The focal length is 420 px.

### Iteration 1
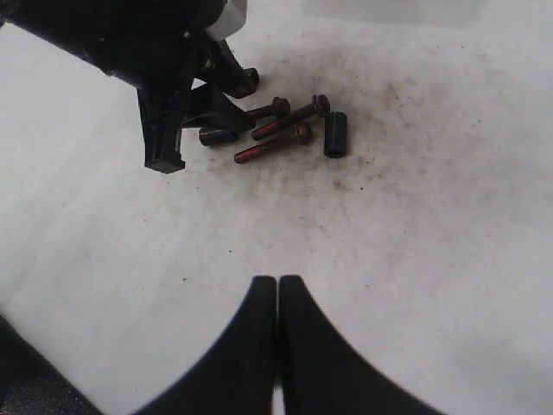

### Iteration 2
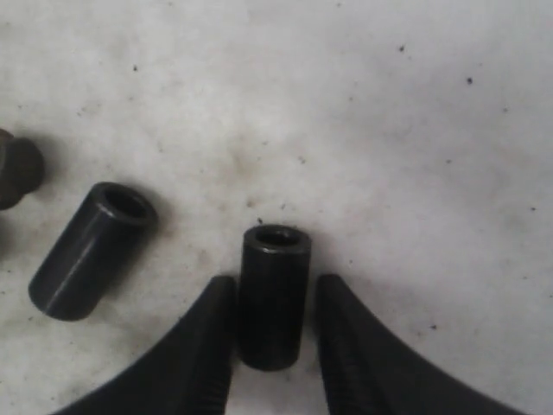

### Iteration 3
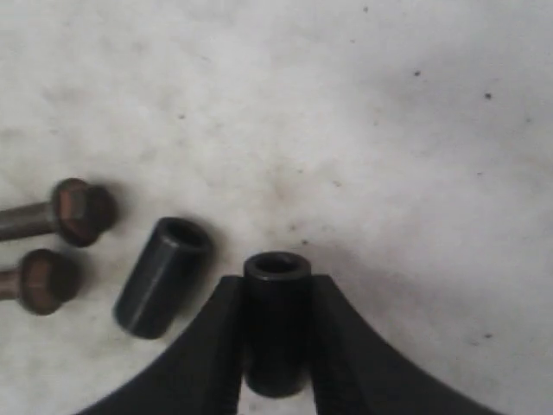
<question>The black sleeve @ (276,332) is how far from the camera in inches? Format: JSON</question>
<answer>{"result_in": 4.2}</answer>
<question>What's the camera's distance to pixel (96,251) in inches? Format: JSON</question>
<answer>{"result_in": 5.6}</answer>
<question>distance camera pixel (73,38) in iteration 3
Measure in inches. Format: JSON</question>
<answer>{"result_in": 5.1}</answer>
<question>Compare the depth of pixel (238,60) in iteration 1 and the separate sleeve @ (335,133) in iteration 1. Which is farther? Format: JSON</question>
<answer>{"result": "pixel (238,60) in iteration 1"}</answer>
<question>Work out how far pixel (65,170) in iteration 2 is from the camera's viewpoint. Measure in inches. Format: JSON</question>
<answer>{"result_in": 4.6}</answer>
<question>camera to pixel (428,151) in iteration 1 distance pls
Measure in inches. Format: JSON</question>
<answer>{"result_in": 12.4}</answer>
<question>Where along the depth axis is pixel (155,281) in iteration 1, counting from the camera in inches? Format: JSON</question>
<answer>{"result_in": 14.8}</answer>
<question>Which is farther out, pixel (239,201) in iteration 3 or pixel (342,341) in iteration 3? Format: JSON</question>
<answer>{"result": "pixel (239,201) in iteration 3"}</answer>
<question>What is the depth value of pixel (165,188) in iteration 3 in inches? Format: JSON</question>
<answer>{"result_in": 5.3}</answer>
